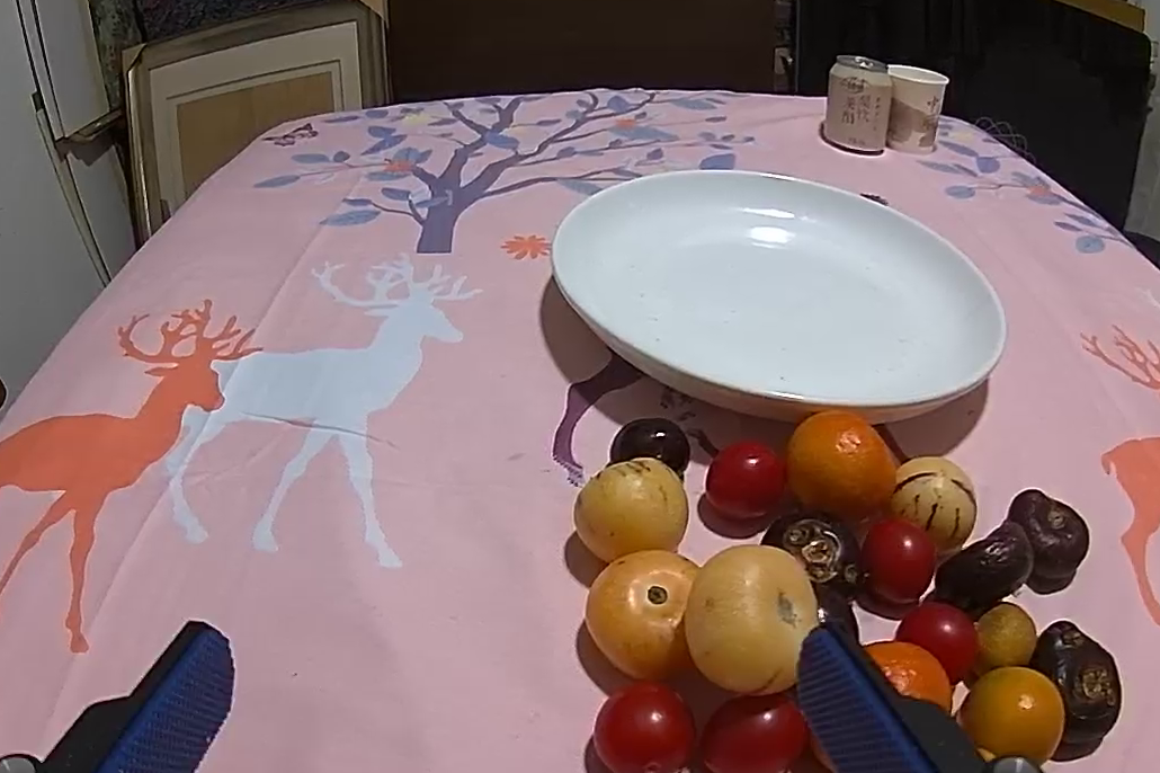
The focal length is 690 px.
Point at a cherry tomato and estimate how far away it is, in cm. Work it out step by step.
Location: (746, 480)
Edges: (745, 441), (745, 518)
Span in the image = 518 − 441 = 77 px
Physical span ≈ 3.0 cm
Distance from the camera = focal length × physical span ÷ span in the image = 690 × 3.0 ÷ 77 = 26.9 cm
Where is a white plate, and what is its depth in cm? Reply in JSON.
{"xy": [758, 292], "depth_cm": 37.8}
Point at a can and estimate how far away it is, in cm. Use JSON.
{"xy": [858, 104], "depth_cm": 54.9}
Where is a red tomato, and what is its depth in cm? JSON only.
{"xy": [645, 725], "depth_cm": 18.0}
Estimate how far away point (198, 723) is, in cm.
9.3
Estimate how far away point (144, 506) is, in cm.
27.9
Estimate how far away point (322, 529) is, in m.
0.27
